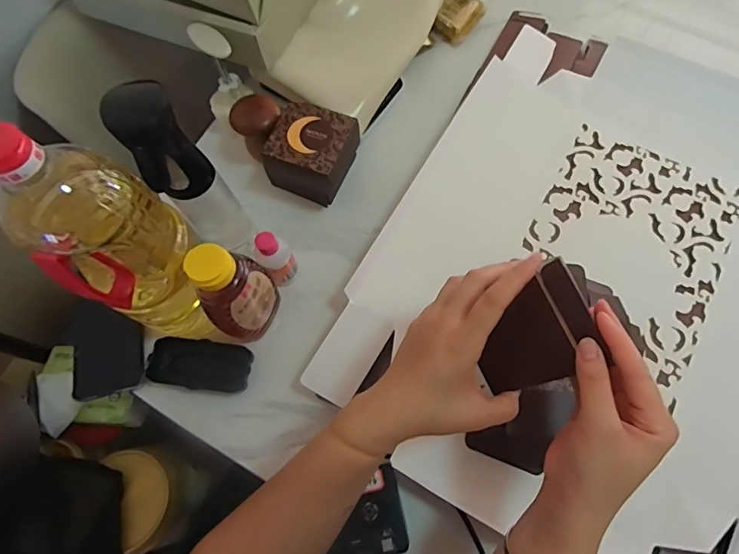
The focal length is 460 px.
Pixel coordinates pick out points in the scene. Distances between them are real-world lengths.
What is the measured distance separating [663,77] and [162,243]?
67.1cm

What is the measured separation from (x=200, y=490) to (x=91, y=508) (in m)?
0.123

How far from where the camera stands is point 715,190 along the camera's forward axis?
0.545 metres

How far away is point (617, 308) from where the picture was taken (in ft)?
1.554

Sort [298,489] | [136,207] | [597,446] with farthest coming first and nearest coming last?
[136,207]
[298,489]
[597,446]

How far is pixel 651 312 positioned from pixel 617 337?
0.801ft

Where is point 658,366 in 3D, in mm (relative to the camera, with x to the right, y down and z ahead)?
(311, 97, 473)

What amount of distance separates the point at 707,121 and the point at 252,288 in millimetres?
618

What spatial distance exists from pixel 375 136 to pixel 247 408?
38.8 centimetres

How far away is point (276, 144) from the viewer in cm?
53.2

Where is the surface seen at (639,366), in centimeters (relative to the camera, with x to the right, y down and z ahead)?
(18.2, 6.1, 29.7)

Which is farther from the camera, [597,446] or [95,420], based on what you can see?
[95,420]

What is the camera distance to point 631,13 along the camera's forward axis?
70.0 centimetres

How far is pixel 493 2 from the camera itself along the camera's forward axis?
0.709 meters

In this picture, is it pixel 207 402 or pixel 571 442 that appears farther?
pixel 207 402

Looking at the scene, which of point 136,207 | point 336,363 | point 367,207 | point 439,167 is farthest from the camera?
point 367,207

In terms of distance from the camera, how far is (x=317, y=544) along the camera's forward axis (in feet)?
1.199

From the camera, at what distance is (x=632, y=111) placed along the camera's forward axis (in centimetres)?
60.0

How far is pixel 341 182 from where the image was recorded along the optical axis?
60.7cm

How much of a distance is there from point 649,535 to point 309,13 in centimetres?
71.3

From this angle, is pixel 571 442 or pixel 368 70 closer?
pixel 571 442

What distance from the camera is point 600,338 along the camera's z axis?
310mm

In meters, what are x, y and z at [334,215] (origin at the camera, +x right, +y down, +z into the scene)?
(-0.046, -0.083, 0.613)
